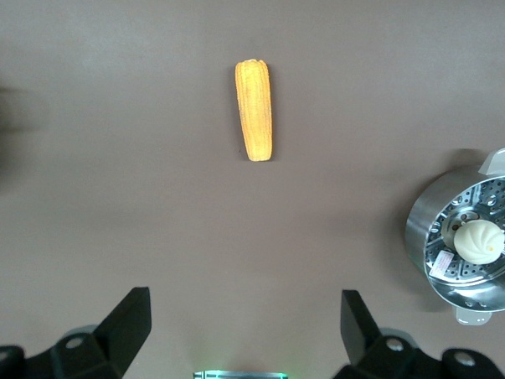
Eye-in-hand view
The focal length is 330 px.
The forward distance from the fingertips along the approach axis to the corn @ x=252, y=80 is 334 mm.
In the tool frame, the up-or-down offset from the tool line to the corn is 166 mm up.
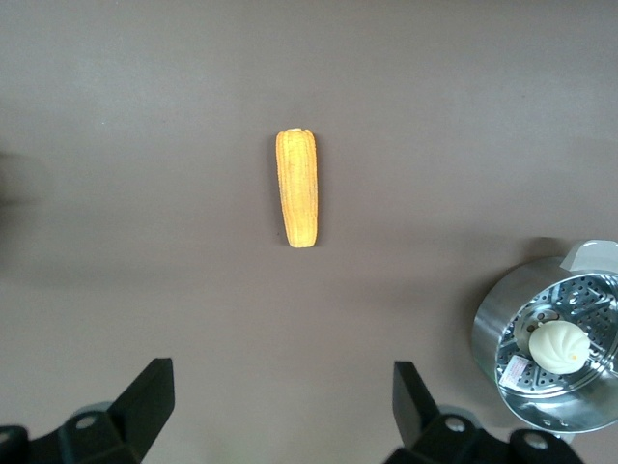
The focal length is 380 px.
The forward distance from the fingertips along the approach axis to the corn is 315 mm.
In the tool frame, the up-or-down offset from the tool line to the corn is 115 mm up.
